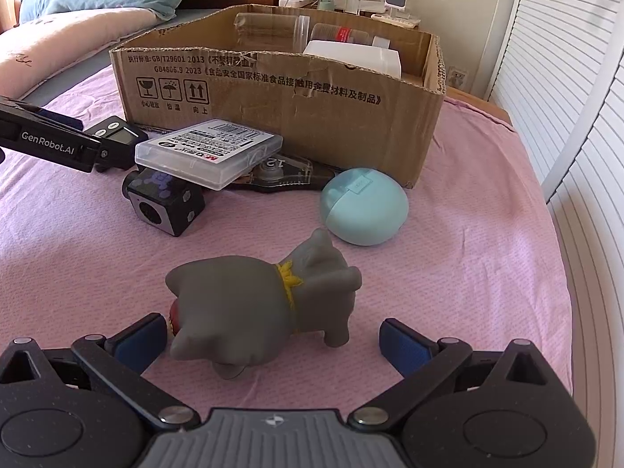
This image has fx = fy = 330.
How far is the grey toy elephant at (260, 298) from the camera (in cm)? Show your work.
True span: about 3.6 cm
Edges: (250, 257), (276, 356)
Span in pixels = sqrt((276 - 250)^2 + (356 - 257)^2) = 102 px
Depth = focal length * true span / span in pixels = 330 * 3.6 / 102 = 11.6 cm
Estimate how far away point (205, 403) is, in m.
0.13
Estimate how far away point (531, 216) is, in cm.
20.5
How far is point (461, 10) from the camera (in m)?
0.84
